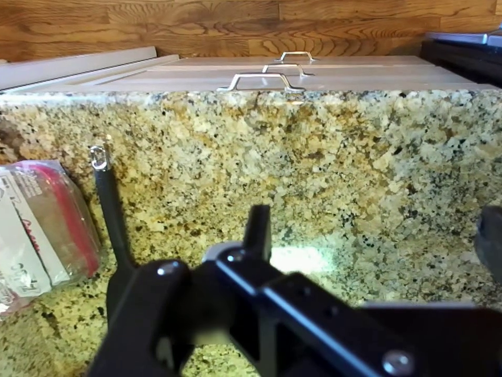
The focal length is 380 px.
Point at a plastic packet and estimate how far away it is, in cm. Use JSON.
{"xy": [33, 244], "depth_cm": 47.5}
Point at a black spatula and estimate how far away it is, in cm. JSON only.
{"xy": [103, 173], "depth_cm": 48.7}
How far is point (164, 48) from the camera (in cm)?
133.2
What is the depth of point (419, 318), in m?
0.093
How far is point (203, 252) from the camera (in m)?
0.543
